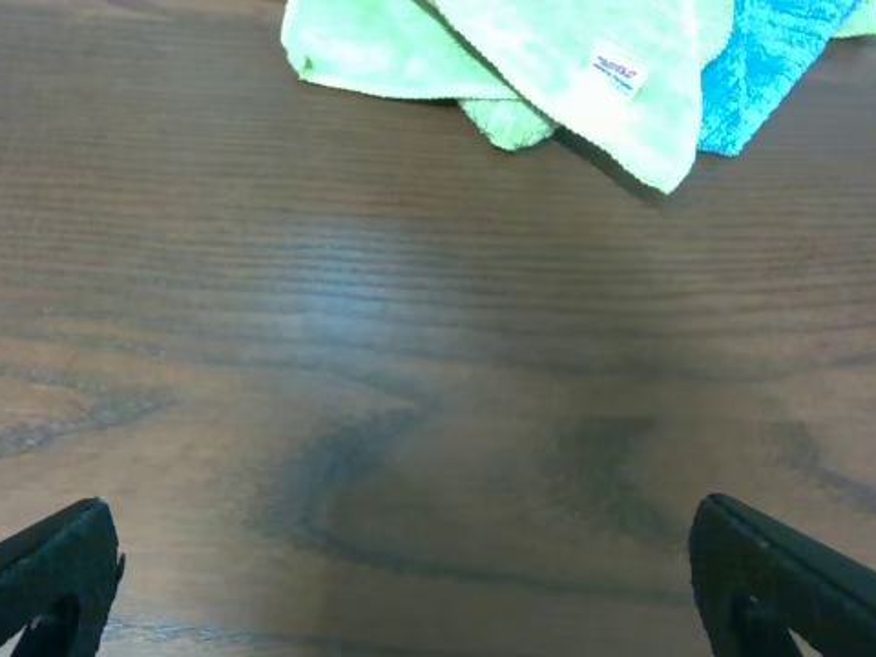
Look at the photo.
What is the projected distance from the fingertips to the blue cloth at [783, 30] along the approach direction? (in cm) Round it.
22 centimeters.
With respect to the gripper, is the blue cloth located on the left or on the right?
Right.
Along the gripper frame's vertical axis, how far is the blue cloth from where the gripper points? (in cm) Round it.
Up 8 centimeters.
